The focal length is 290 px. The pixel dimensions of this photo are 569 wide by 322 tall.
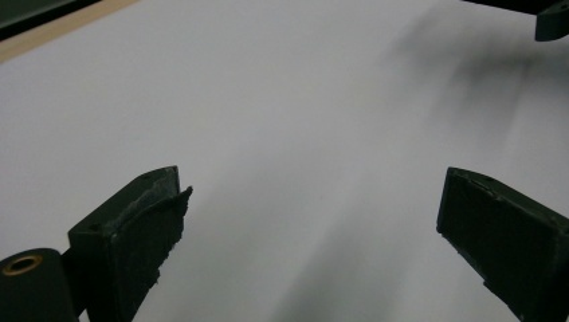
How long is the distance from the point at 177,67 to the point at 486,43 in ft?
1.09

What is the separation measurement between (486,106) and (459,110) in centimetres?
2.6

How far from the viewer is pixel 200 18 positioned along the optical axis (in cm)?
36.5

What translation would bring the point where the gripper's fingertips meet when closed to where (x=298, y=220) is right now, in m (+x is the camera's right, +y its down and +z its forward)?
(-0.001, 0.031, 0.077)

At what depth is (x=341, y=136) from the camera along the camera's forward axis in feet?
0.77

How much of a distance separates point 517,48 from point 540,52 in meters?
0.02

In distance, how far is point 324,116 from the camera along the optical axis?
0.25m

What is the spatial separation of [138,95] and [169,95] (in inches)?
1.13

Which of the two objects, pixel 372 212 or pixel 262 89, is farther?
pixel 262 89

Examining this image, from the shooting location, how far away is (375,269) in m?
0.17

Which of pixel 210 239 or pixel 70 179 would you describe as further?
pixel 70 179

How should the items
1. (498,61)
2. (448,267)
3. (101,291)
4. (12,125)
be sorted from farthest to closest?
(498,61)
(12,125)
(448,267)
(101,291)

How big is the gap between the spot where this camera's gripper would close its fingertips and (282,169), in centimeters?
10.3

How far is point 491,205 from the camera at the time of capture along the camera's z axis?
75mm

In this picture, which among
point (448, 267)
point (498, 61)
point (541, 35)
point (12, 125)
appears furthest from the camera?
point (498, 61)

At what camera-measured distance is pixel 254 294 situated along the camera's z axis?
0.534ft

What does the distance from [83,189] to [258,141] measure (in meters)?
0.13

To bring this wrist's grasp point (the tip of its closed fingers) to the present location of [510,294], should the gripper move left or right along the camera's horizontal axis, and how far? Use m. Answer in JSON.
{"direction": "right", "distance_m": 0.046}

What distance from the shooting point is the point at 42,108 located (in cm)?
25.7

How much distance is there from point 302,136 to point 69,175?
177mm

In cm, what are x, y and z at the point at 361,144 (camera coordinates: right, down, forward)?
(6.1, -1.3, 23.0)

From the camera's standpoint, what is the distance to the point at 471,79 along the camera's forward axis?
279mm

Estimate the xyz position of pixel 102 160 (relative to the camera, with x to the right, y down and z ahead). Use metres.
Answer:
(-0.139, -0.001, 0.221)

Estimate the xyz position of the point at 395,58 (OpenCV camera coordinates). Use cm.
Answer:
(11.6, -10.8, 30.4)

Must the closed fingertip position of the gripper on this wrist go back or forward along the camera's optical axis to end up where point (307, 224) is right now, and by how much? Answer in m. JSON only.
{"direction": "forward", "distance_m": 0.075}

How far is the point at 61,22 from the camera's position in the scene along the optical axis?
0.40 m
